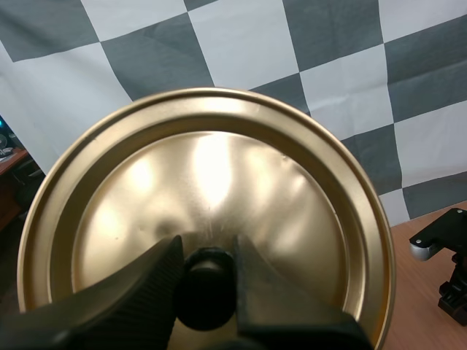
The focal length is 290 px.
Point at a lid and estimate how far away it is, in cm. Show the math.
Location: (206, 165)
Edge pixels: (38, 191), (387, 226)
Apparent span = sqrt((387 - 38)^2 + (226 - 191)^2) = 351 px
Physical span: about 17.4 cm
Distance from the camera = focal length * physical span / apparent span = 290 * 17.4 / 351 = 14.4 cm
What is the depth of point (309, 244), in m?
0.146
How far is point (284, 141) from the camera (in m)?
0.147
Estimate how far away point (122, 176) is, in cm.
15.1
